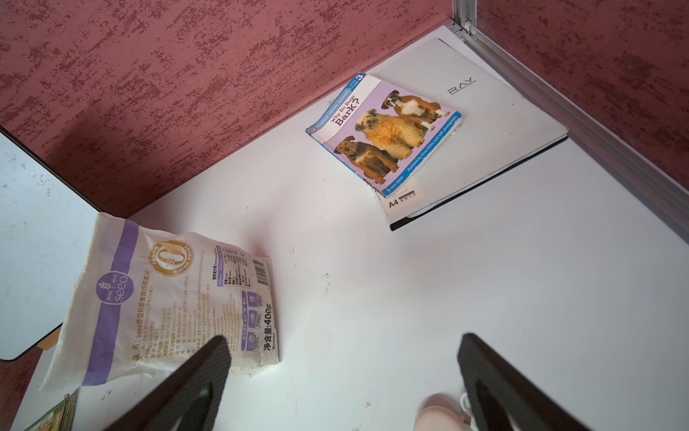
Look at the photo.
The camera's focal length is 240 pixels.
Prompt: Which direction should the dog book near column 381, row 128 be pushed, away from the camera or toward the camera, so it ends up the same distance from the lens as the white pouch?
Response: toward the camera

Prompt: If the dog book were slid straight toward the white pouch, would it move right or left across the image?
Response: left

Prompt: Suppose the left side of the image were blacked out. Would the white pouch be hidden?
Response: yes

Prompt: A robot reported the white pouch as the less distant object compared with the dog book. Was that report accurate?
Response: yes

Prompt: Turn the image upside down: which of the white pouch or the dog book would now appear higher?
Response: the white pouch

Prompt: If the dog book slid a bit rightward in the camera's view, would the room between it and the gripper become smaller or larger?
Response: larger

